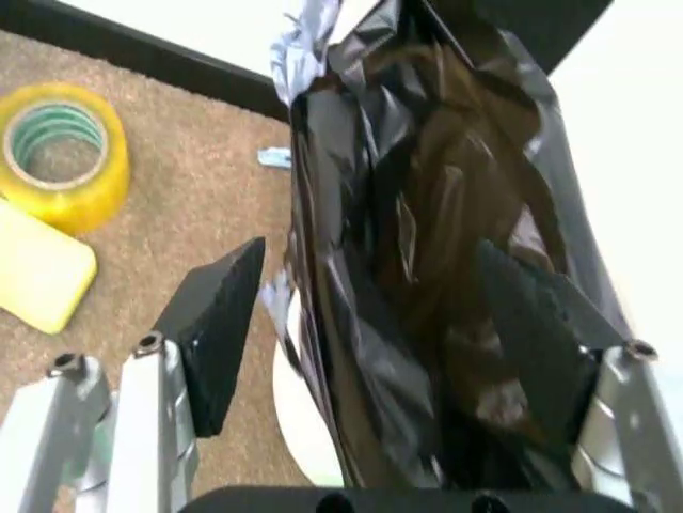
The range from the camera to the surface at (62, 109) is 0.379 m.
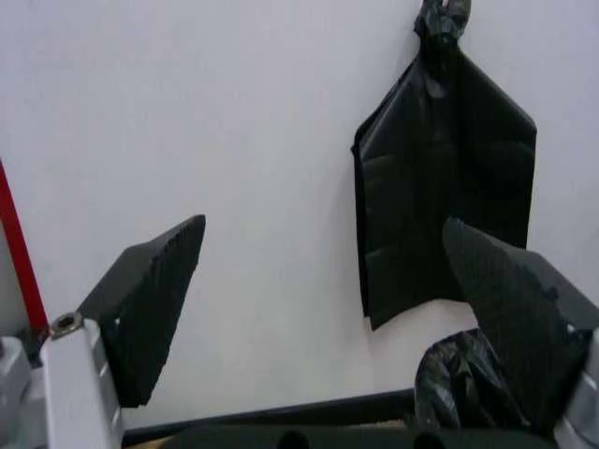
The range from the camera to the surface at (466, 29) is 0.518 m.
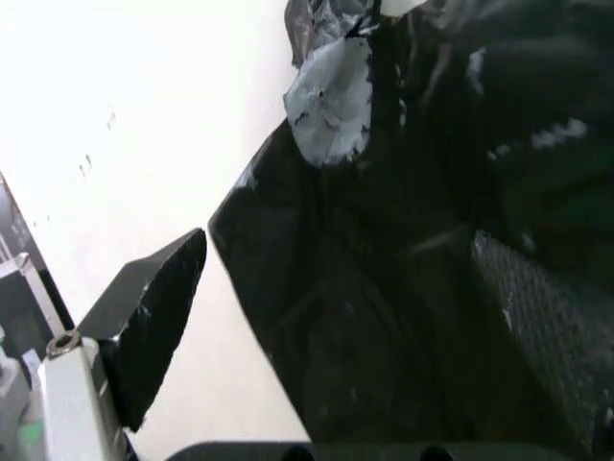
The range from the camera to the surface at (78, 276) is 0.635 m.
